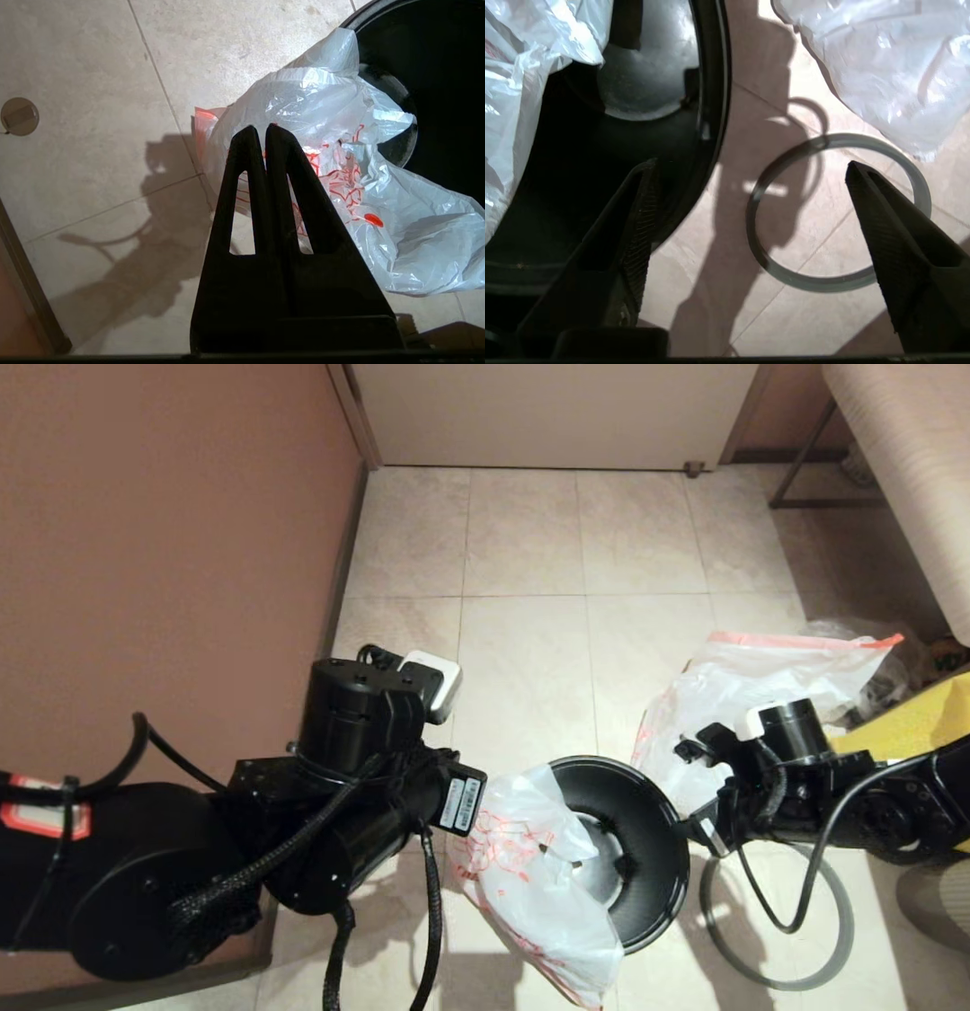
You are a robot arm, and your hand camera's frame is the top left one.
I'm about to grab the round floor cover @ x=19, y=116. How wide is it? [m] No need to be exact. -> roughly 0.06 metres
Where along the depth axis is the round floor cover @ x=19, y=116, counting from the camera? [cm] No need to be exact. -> 58 centimetres from the camera.
